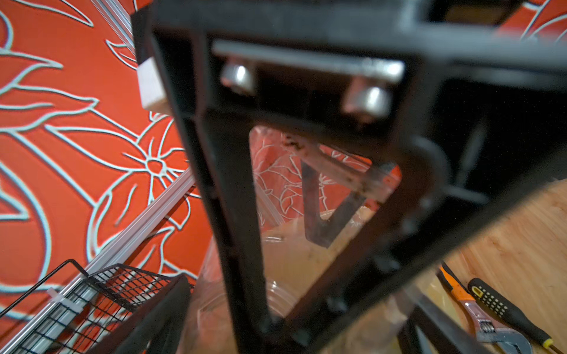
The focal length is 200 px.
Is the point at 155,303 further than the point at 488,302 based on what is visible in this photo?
No

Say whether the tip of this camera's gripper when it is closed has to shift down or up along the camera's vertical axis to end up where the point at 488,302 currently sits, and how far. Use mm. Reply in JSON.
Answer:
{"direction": "down", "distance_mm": 146}

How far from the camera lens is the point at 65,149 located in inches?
12.31

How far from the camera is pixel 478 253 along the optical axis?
1.256 feet

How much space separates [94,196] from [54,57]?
0.24m

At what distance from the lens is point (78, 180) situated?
0.31 meters

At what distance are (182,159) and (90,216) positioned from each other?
0.704 feet

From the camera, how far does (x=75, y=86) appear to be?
0.35m

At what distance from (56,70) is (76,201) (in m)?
0.22

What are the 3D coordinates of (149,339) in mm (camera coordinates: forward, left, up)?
(70, 49, -56)

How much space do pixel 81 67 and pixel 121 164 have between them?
18.3 centimetres

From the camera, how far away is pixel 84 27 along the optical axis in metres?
0.40

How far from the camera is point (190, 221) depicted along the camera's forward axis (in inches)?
17.81

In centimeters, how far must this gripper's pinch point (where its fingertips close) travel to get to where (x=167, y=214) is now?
40.3

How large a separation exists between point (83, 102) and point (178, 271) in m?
0.34

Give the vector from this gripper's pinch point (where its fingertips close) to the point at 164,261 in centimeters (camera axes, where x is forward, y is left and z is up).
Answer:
(28.2, 23.2, -11.1)

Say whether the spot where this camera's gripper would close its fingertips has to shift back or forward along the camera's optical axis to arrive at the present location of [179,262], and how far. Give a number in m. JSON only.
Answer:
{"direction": "forward", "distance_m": 0.304}

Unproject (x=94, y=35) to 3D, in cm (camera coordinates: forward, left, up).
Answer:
(41.0, 39.8, 26.3)

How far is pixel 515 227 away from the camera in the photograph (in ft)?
1.25

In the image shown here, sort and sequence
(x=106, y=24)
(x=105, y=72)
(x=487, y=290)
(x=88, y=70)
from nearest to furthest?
(x=487, y=290) < (x=88, y=70) < (x=105, y=72) < (x=106, y=24)

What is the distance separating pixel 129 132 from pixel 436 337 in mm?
520

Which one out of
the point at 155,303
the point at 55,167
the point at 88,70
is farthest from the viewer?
the point at 88,70

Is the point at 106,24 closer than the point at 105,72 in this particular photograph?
No

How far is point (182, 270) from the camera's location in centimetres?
39.8

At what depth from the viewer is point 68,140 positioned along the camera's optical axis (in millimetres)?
319

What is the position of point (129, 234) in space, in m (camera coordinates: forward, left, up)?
(0.329, 0.262, -0.098)

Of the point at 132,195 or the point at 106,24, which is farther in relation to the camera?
the point at 106,24
